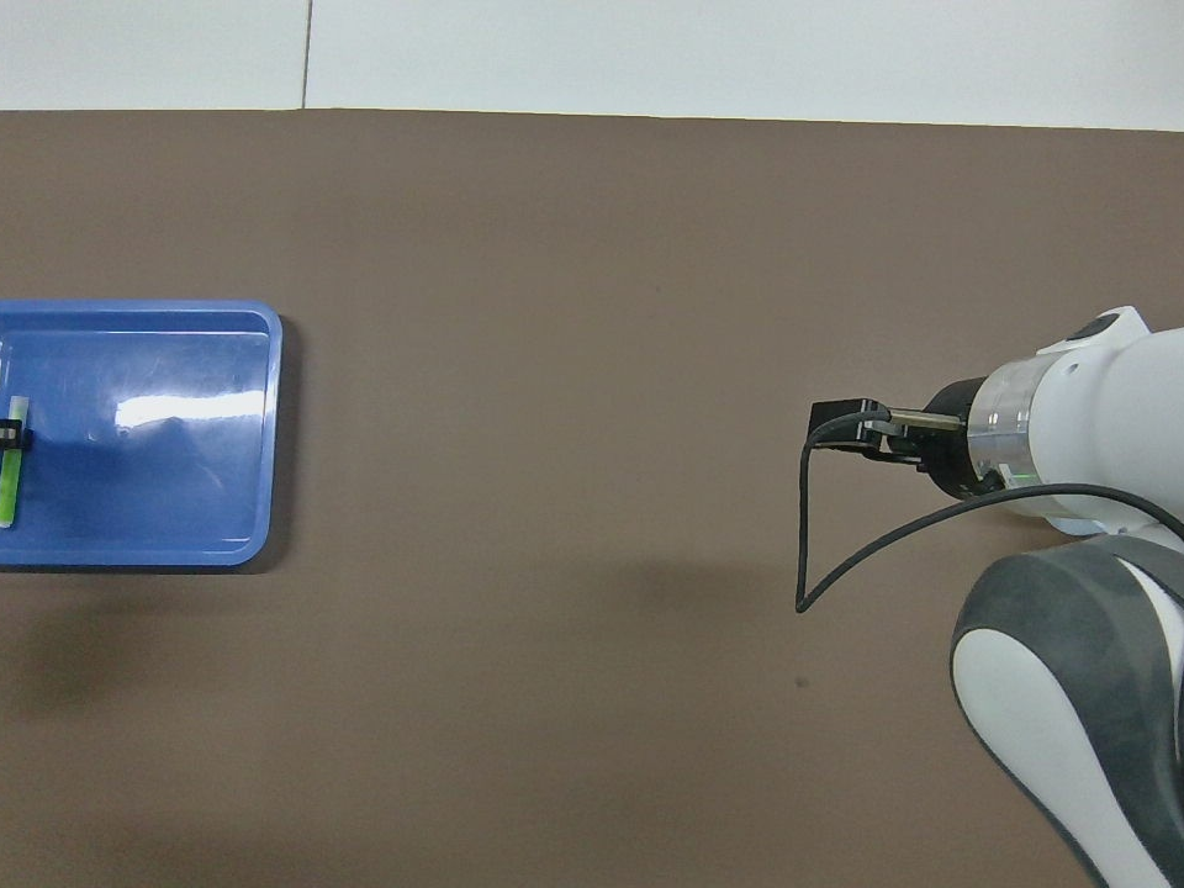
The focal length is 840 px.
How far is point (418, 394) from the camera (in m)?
0.889
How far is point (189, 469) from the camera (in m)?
0.864
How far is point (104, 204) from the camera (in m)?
0.918
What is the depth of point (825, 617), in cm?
85.8
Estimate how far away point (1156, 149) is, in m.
0.935
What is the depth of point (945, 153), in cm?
93.3
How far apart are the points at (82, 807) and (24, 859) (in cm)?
7.3
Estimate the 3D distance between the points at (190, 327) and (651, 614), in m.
0.570
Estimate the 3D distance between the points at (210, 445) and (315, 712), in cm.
29.2
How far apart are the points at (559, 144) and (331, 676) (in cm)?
60.9
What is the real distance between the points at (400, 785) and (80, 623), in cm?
36.0
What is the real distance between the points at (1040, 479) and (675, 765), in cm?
54.2
